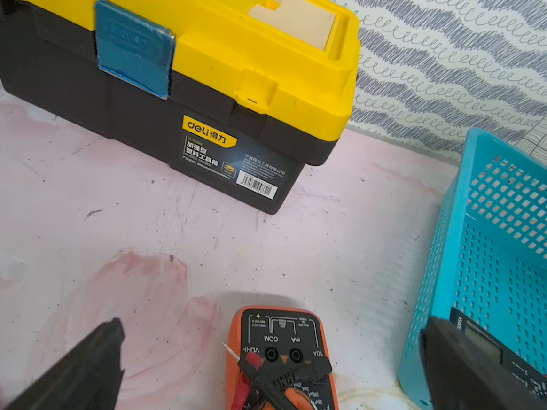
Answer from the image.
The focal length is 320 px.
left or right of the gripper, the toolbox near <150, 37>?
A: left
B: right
A
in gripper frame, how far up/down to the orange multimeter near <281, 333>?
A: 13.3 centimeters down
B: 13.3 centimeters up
A
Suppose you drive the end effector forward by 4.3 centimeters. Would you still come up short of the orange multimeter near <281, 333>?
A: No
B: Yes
B
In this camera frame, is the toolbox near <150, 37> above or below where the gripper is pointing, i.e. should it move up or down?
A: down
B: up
B
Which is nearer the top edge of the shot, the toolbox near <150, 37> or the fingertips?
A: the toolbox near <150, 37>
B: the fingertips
A
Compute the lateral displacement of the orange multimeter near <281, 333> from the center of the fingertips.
0.6 centimeters to the right
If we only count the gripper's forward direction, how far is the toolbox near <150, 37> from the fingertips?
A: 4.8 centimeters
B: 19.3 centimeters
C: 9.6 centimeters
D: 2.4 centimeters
B
